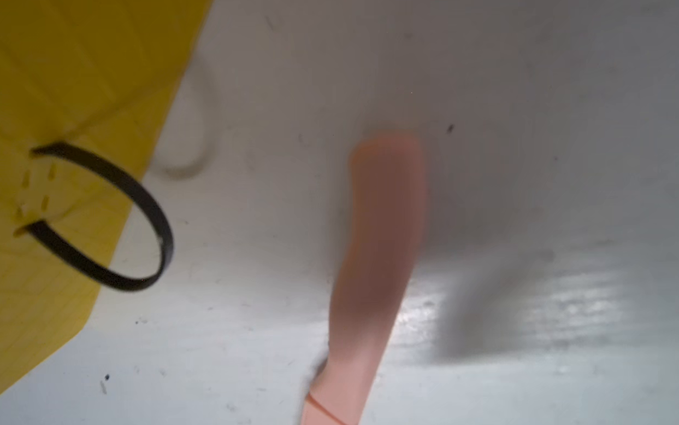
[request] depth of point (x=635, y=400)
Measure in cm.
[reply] Its depth is about 9.0 cm.
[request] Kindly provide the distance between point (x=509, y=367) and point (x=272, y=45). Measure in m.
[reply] Straight line: 0.099 m.
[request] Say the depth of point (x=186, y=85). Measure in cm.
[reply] It's 10.1 cm away.
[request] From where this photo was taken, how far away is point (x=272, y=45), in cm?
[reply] Looks like 9.1 cm.
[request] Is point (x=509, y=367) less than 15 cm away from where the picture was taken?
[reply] Yes.
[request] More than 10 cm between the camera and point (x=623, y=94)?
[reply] No.
